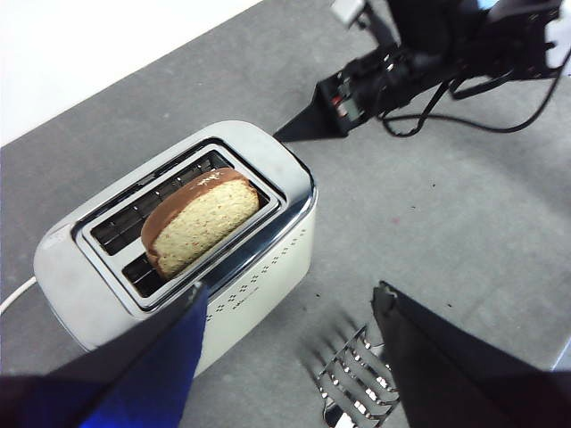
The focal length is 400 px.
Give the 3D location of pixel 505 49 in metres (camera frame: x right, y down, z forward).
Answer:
(0.193, -0.150, 0.368)

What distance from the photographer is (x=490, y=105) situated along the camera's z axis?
2.269 ft

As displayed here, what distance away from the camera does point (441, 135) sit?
0.660m

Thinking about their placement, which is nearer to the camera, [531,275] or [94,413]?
[94,413]

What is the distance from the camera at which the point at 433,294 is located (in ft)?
1.703

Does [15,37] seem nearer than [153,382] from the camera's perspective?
No

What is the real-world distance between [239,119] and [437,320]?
61.3cm

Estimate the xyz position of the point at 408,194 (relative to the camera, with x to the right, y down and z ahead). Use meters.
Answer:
(0.172, -0.029, 0.601)

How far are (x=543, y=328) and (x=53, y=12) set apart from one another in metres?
0.775

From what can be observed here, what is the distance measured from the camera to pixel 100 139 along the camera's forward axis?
0.646 metres

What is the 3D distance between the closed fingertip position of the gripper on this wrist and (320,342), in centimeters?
38.0

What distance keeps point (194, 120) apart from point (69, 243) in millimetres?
362

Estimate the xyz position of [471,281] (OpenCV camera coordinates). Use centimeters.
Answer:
(23.2, 8.7, 52.8)

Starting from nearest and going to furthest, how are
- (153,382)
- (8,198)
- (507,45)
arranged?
(153,382)
(507,45)
(8,198)

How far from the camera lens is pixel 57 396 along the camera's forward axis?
6.1cm

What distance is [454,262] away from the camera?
54.2 cm

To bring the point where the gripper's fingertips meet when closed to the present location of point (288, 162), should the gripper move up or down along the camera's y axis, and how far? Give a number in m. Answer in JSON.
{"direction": "up", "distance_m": 0.079}

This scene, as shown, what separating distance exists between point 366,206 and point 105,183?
387 millimetres

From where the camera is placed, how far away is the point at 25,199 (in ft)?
1.954

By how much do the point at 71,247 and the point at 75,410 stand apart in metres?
0.332

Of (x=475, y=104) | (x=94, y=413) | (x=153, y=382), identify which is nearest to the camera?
(x=94, y=413)

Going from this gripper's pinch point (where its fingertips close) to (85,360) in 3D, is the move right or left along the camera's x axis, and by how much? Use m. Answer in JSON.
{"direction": "left", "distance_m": 0.043}

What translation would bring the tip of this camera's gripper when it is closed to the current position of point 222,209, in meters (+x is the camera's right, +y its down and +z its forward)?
(-0.060, -0.031, 0.217)

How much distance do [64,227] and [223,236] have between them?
14.2 centimetres

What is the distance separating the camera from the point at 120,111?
0.676 m

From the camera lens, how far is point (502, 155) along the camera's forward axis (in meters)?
0.635

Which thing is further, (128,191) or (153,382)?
(128,191)
